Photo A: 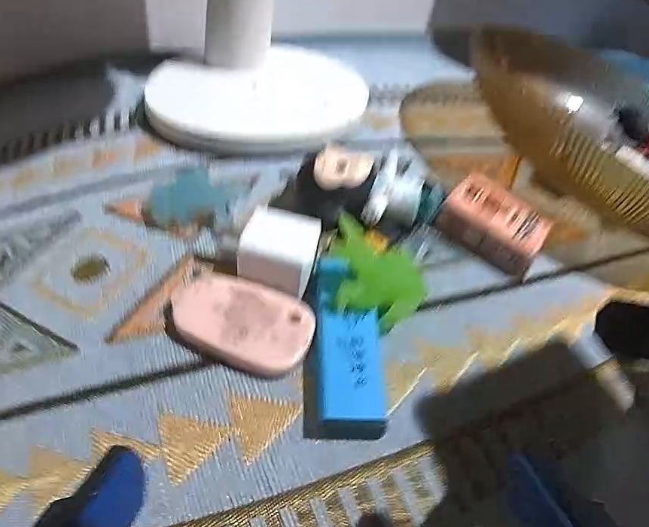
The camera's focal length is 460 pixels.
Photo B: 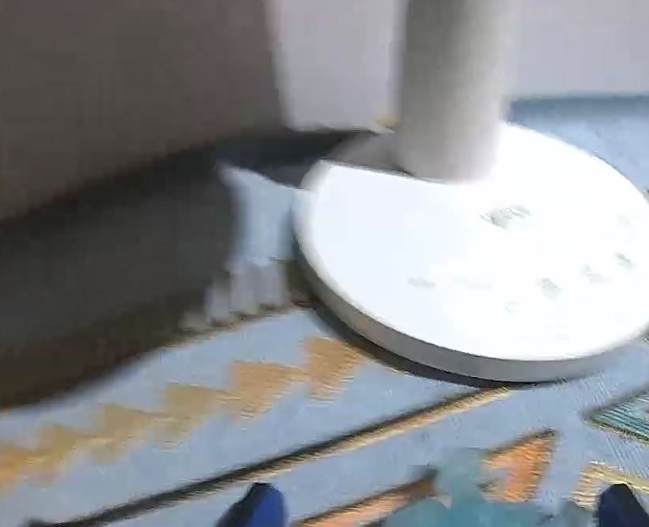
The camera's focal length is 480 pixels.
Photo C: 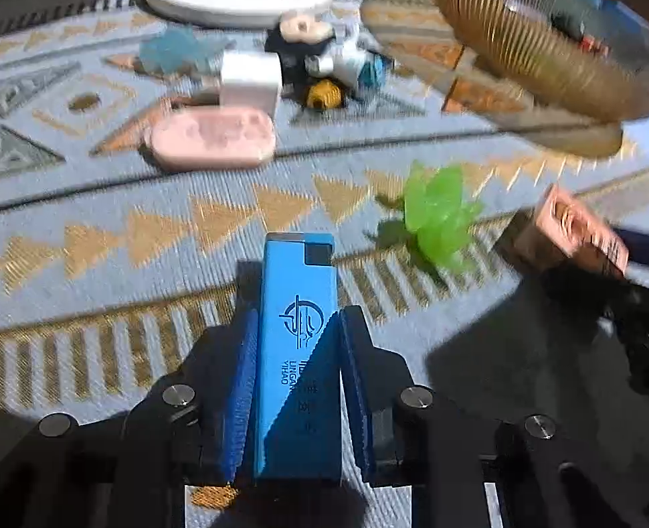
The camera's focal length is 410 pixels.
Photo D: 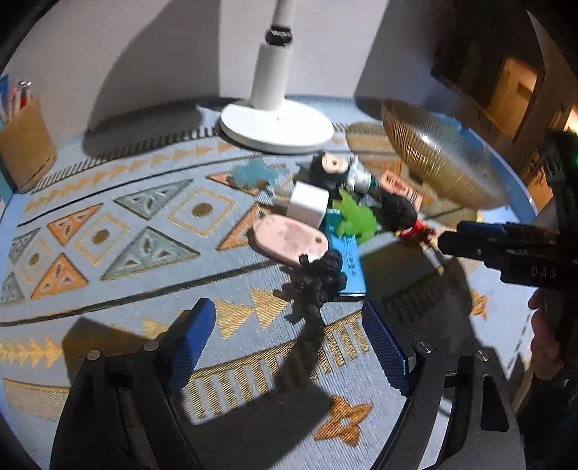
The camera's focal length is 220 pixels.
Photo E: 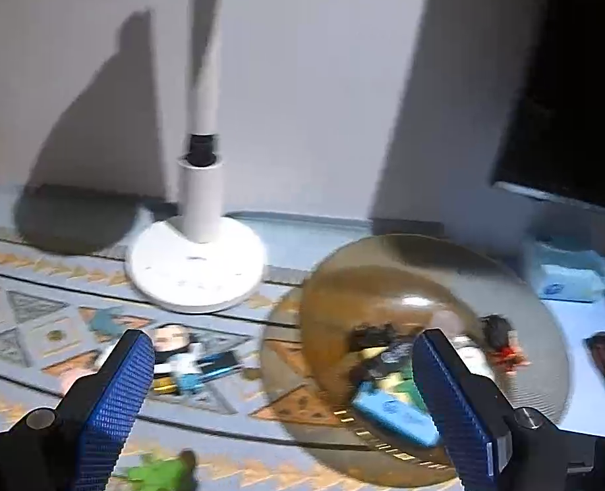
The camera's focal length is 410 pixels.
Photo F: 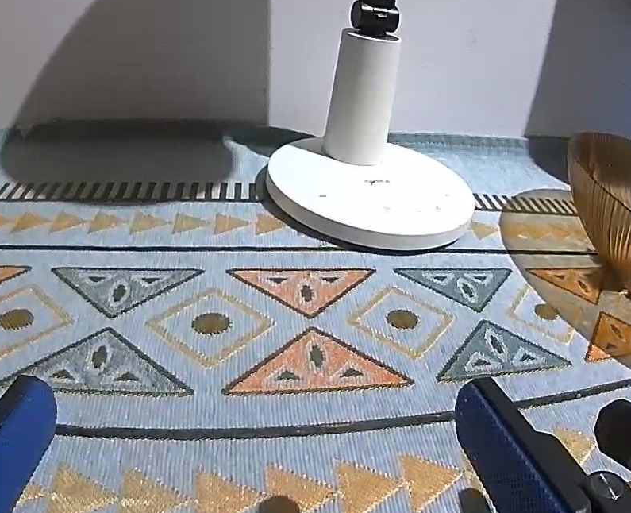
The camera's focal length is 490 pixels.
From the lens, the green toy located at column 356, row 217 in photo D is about 0.170 meters away.
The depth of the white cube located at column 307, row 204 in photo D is 0.168 meters.
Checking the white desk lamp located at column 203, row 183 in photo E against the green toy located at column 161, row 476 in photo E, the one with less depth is the green toy.
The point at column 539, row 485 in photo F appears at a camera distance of 0.076 meters.
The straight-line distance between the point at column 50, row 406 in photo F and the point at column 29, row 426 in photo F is 0.012 meters.
